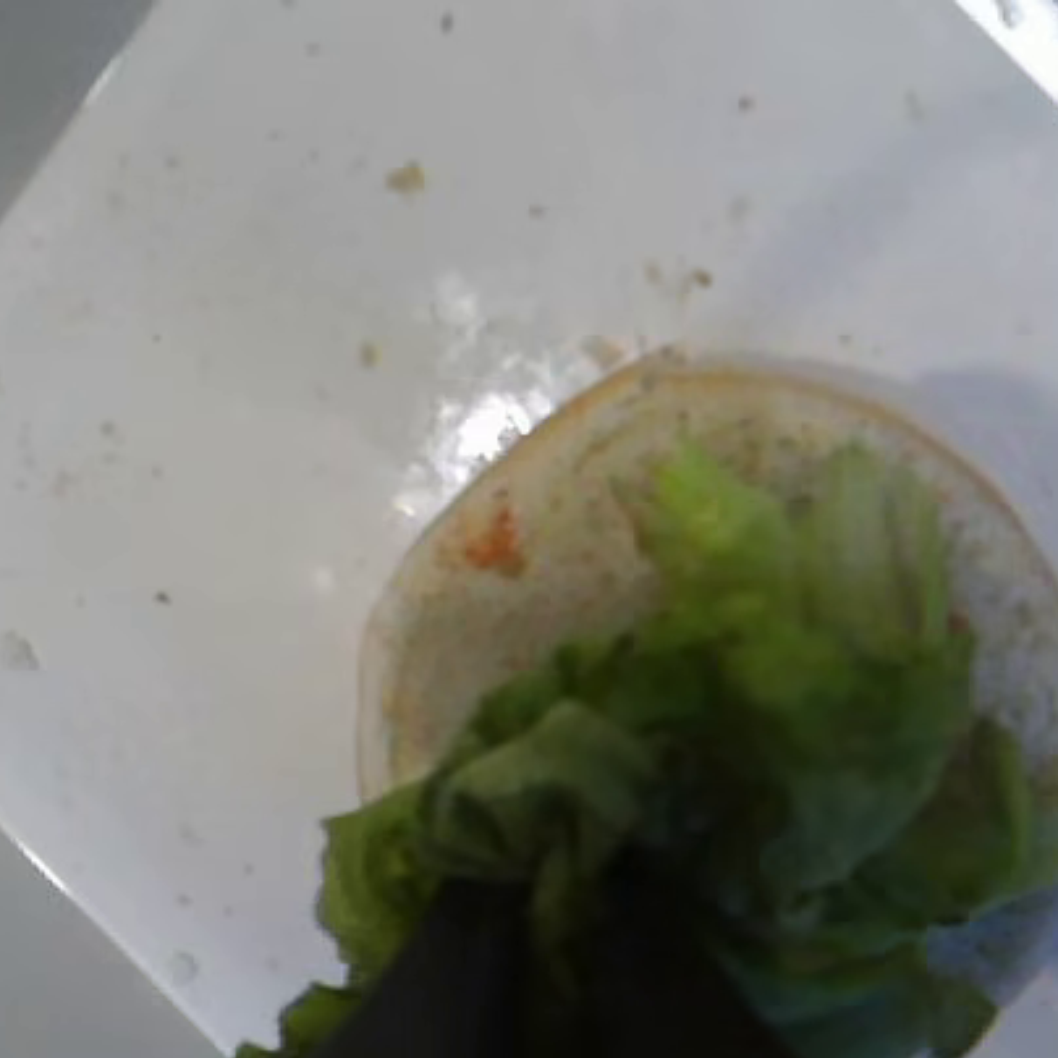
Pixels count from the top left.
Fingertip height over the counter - 4.9 cm
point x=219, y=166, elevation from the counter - 0.0 cm
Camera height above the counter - 15.2 cm
